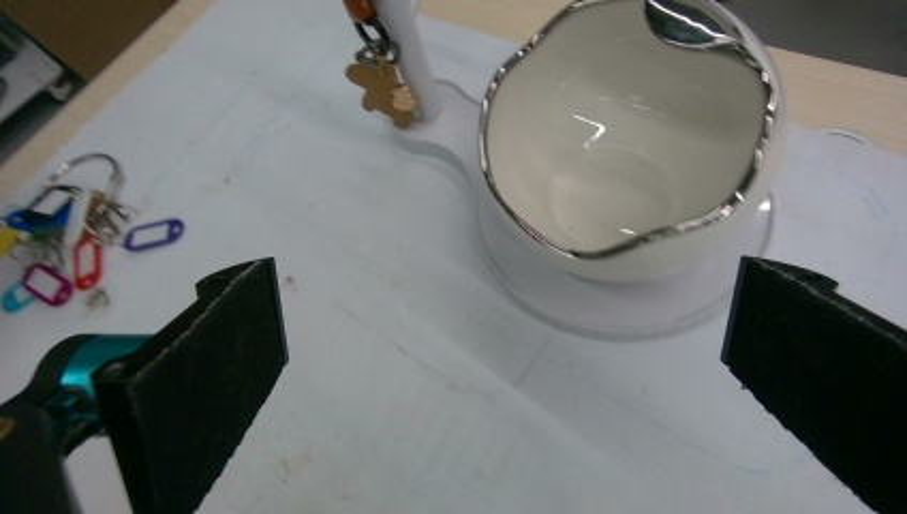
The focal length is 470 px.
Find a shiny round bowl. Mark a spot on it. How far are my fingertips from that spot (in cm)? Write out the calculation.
Where the fingertips would meet: at (489, 283), depth ≈ 11.2 cm
Shiny round bowl: at (632, 129), depth ≈ 25.9 cm
Ahead = object depth − fingertip depth = 25.9 − 11.2 = 14.7 cm
Right of the fingertips ≈ 9.1 cm
Down from the fingertips ≈ -7.7 cm
Distance = √(ahead² + right² + down²) = √(14.7² + 9.1² + (-7.7)²) = 18.9 cm
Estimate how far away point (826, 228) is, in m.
0.25
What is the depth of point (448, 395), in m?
0.26
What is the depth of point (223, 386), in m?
0.07
